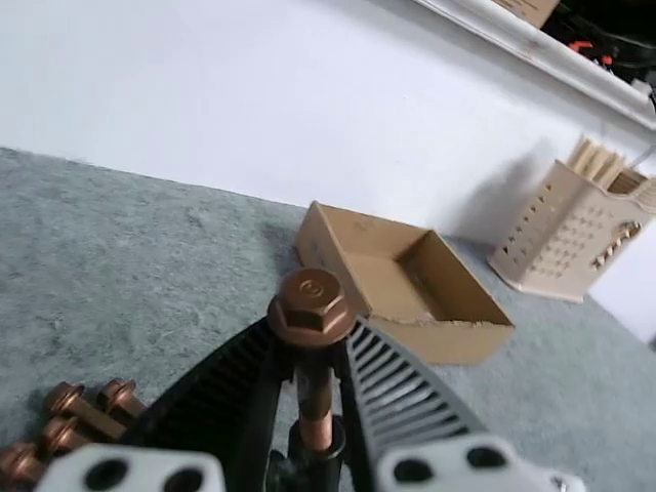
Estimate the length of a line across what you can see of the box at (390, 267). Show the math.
Actual size ≈ 21.6 cm
Endpoints: (309, 207), (496, 347)
Size in the image = √((496 - 309)² + (347 - 207)²) = 234 px
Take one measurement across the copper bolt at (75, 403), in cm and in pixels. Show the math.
Actual size ≈ 3.4 cm
Endpoints: (50, 392), (116, 421)
Size in the image = √((116 - 50)² + (421 - 392)²) = 72 px
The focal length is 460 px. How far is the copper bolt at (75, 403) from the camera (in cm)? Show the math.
Depth = focal length · actual size / size in the image = 460 · 3.4 / 72 = 21.7 cm
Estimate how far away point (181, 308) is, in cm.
32.4
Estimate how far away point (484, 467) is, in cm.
7.5
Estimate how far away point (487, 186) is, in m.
0.66
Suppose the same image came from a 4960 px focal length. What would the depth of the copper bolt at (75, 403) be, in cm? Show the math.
Depth = focal length · actual size / size in the image = 4960 · 3.4 / 72 = 234.2 cm
